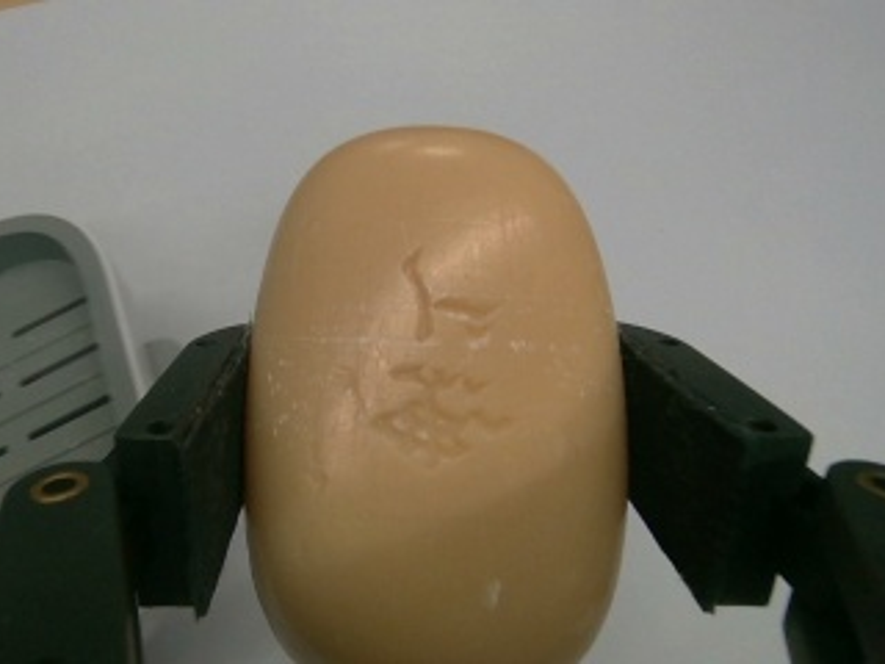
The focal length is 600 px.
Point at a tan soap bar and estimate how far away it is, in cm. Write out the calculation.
Location: (435, 405)
Edges: (250, 395), (620, 395)
Size in the image = 620 − 250 = 370 px
True size ≈ 5.2 cm
Distance = focal length × true size / size in the image = 600 × 5.2 / 370 = 8.4 cm
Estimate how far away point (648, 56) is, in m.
0.306
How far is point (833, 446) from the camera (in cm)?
20.1
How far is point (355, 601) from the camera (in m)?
0.073
